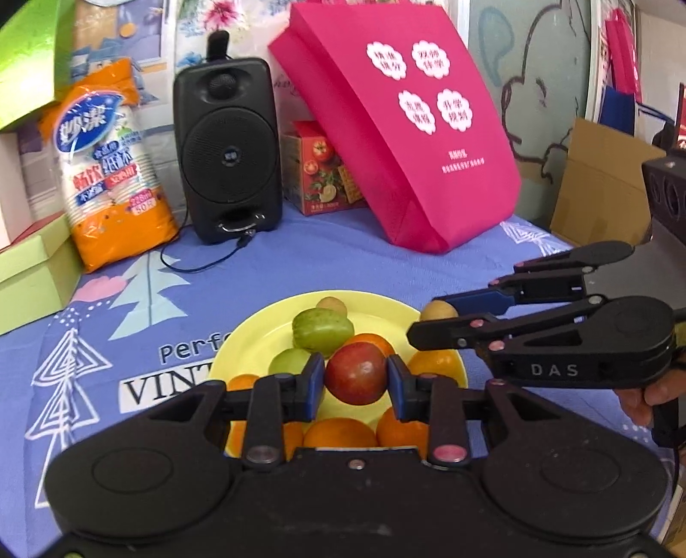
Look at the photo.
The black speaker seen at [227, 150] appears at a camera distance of 13.1 inches.
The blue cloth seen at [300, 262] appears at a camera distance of 13.9 inches.
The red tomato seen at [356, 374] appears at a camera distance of 5.3 inches.
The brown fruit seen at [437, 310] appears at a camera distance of 7.5 inches.
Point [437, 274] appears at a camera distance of 13.7 inches.
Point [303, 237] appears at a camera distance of 15.6 inches.
